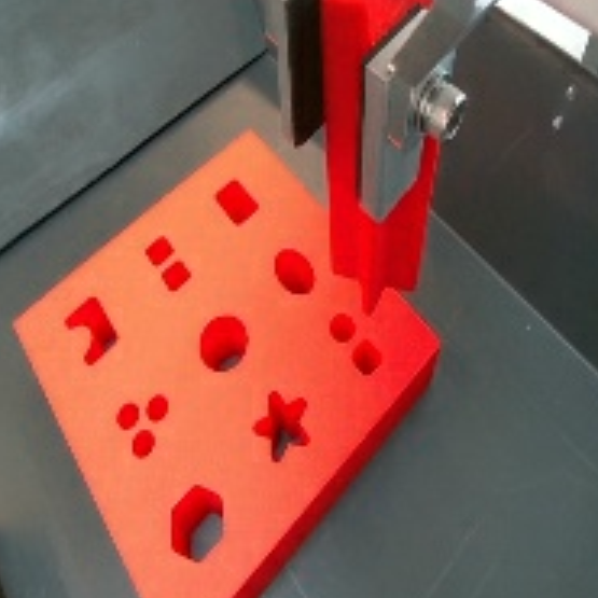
Along the camera's viewing axis, point 98,557 is 363 mm out.
The distance from the camera to point 376,373 is 352 mm.
Comparing point 240,202 and point 344,182, the more distant object is point 240,202.
Looking at point 79,63 and point 295,205, the camera sits closer to point 295,205.
From the viewpoint of this photo, point 486,425 is 382 mm away.
The estimated distance from point 98,557 to point 344,182 is 302 mm.
